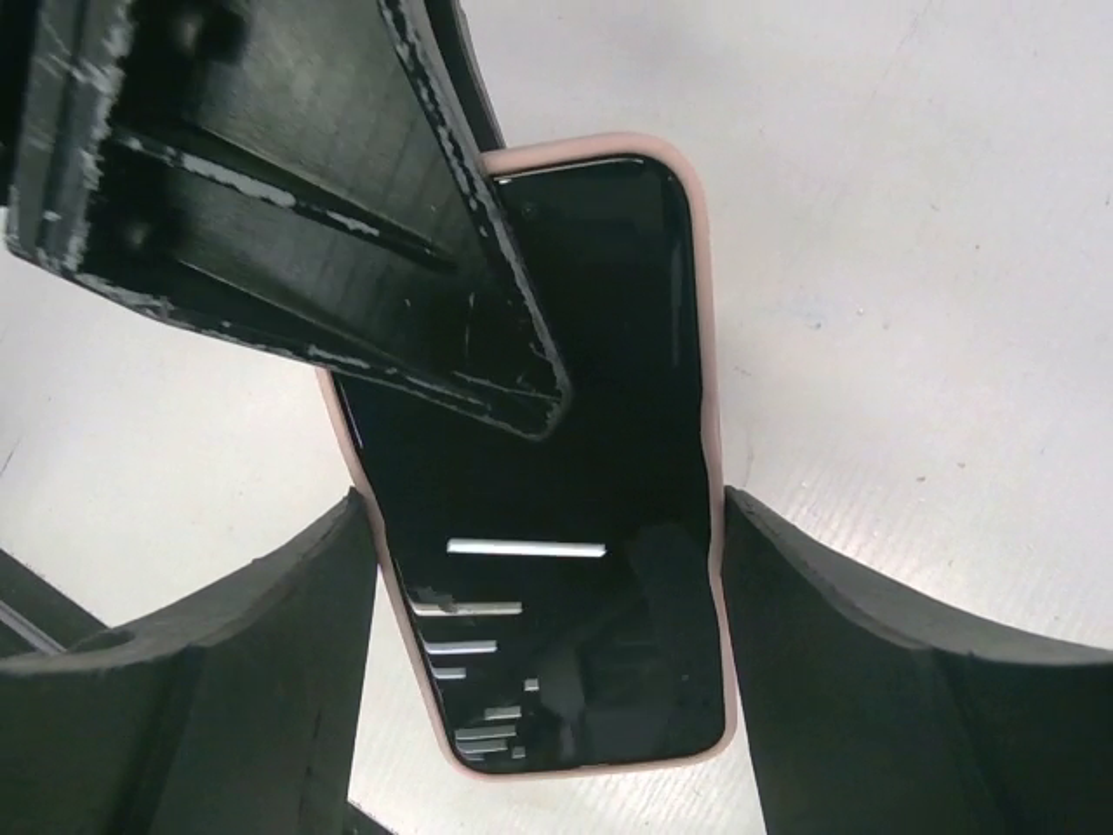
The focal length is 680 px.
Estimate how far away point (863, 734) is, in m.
0.077
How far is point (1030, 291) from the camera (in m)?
0.280
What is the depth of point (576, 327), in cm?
12.4
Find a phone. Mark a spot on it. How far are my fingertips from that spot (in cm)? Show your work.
Where the fingertips would meet: at (552, 507), depth ≈ 14.9 cm
Phone: at (550, 566), depth ≈ 14.3 cm
Forward = object depth − fingertip depth = 14.3 − 14.9 = -0.6 cm
Right of the fingertips ≈ 0.0 cm
Down from the fingertips ≈ 1.2 cm
Distance = √(forward² + right² + down²) = √((-0.6)² + 0.0² + 1.2²) = 1.3 cm
